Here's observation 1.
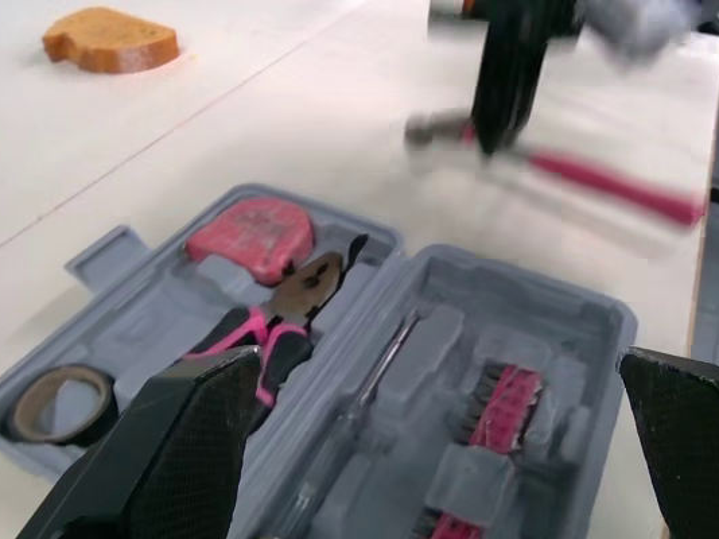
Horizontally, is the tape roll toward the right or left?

Left.

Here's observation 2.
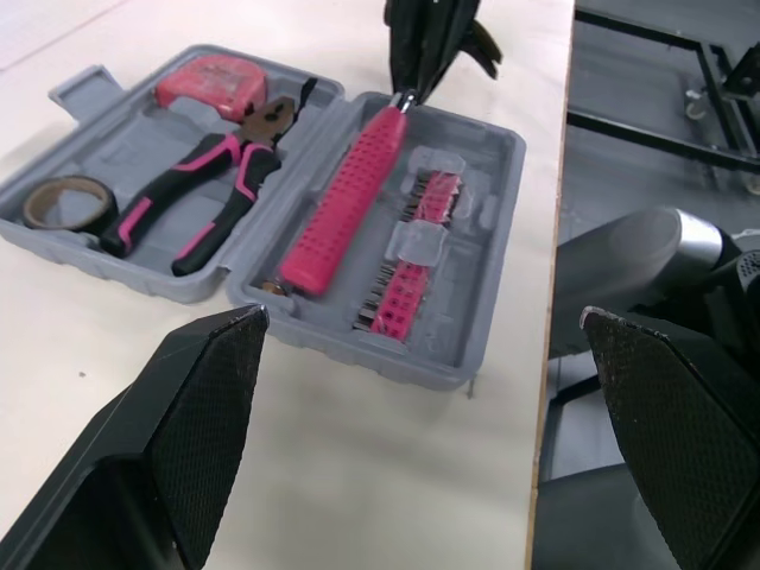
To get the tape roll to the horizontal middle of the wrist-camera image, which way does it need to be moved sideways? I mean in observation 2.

Right.

